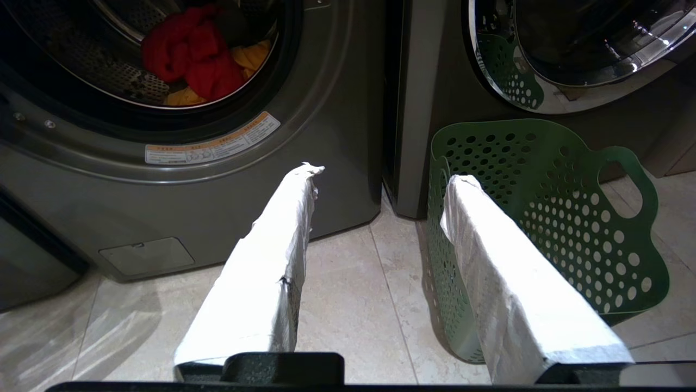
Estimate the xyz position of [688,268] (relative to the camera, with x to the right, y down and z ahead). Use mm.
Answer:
(751, 152, 766)

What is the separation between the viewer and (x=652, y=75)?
2.121ft

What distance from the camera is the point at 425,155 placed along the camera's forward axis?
0.72 metres

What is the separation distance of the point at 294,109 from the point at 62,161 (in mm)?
373

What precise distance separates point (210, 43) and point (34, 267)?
0.61m

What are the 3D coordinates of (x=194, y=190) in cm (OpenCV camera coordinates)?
(-27.8, -1.6, 64.5)

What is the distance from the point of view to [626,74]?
0.62m

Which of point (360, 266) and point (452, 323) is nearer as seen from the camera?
point (452, 323)

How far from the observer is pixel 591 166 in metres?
0.59

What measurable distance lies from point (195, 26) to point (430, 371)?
31.88 inches

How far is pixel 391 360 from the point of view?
0.68 metres

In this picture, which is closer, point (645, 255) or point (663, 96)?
point (645, 255)

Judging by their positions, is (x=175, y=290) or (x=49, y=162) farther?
(x=175, y=290)

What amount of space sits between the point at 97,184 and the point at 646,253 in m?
0.84

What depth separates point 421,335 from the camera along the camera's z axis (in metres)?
0.71

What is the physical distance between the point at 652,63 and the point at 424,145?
420mm

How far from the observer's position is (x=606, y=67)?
630mm

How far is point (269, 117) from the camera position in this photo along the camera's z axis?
0.62 m

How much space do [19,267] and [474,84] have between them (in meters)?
0.98

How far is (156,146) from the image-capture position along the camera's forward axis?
1.958 ft

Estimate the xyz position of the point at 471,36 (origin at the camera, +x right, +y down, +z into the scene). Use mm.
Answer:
(191, -250, 537)
